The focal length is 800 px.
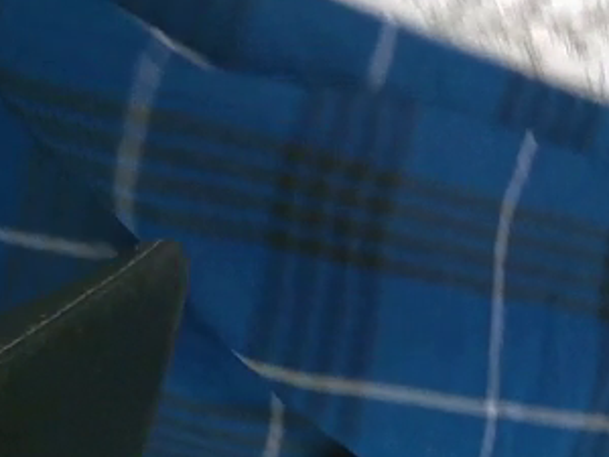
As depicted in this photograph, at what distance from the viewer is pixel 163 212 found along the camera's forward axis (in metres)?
0.246

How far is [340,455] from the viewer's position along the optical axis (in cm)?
27.9

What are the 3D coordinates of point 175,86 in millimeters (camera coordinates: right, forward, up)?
(-37, 240, 42)

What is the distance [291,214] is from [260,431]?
0.243 feet

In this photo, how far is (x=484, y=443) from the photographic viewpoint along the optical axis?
268mm

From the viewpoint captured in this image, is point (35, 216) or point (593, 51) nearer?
point (35, 216)

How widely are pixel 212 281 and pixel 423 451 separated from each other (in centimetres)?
8.9

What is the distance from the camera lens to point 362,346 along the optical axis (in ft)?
0.851

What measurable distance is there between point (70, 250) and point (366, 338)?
0.314ft

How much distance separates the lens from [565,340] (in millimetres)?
275

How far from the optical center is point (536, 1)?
26.8 centimetres

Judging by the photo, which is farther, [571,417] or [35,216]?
[571,417]

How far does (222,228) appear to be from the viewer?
9.83 inches

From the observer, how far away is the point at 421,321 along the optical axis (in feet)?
0.860

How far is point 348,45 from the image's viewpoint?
10.08 inches

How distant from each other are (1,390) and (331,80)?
0.180 m

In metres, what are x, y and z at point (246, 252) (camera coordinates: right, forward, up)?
(-0.017, 0.252, -0.007)

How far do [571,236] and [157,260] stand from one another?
0.176 metres

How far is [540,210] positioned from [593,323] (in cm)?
4.7

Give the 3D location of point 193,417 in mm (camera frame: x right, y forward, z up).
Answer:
(-34, 265, -60)
